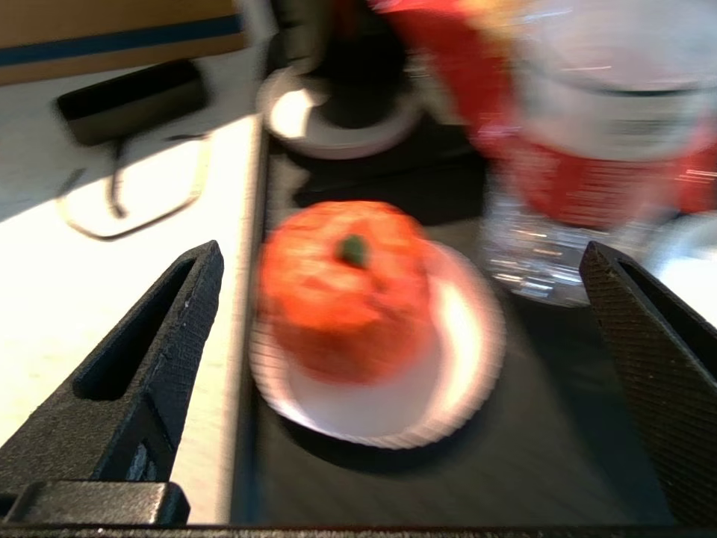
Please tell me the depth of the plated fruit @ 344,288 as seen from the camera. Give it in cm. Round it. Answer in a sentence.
The distance from the camera to the plated fruit @ 344,288 is 18 cm.

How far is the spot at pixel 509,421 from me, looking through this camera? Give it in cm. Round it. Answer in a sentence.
The distance between the lens and the spot at pixel 509,421 is 20 cm.

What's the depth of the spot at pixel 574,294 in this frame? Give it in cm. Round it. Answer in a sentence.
By my estimate, the spot at pixel 574,294 is 22 cm from the camera.

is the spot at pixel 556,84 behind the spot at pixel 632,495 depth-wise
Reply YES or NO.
NO.

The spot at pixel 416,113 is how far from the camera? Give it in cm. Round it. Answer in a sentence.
The spot at pixel 416,113 lies at roughly 32 cm from the camera.

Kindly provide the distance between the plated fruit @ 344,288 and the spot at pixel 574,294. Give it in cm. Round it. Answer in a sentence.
Measured in 3D, the distance from the plated fruit @ 344,288 to the spot at pixel 574,294 is 11 cm.

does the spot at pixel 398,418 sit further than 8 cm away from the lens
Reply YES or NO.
YES.

